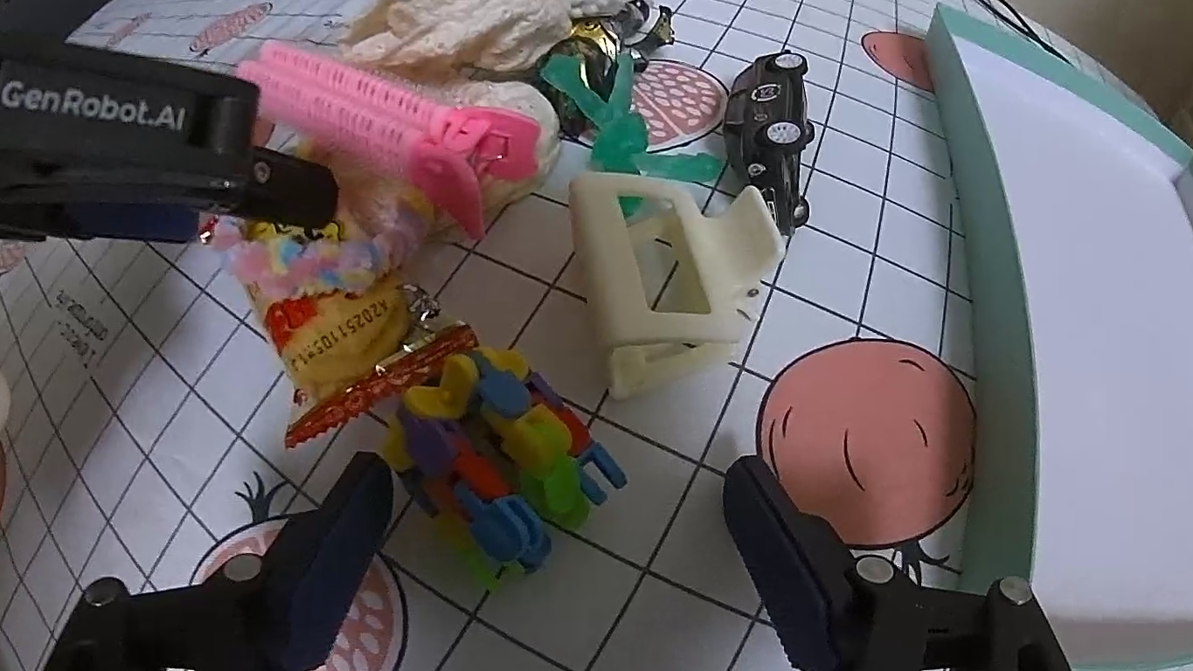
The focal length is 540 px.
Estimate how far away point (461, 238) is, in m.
0.169
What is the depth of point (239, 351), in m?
0.154
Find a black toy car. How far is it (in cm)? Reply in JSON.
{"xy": [769, 130], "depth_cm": 13.8}
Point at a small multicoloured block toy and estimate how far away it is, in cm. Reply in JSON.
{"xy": [488, 449], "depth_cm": 11.0}
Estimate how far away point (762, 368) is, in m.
0.137
